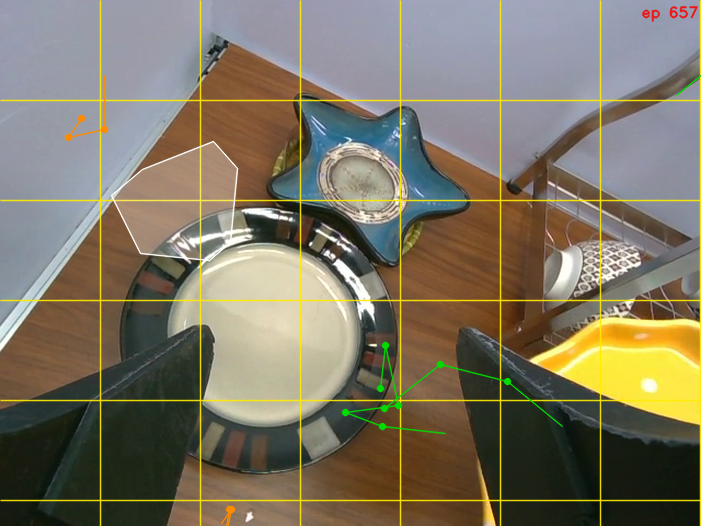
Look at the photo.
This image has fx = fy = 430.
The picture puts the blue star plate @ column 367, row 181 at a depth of 18.6 inches.
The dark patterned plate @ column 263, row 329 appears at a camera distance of 14.3 inches.
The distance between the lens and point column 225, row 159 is 18.3 inches.
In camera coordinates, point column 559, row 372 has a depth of 9.6 inches.
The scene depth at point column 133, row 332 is 12.3 inches.
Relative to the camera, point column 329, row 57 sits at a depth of 21.0 inches.
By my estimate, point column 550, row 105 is 20.0 inches from the camera.
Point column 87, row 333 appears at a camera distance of 13.6 inches.
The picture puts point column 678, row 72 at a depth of 14.9 inches.
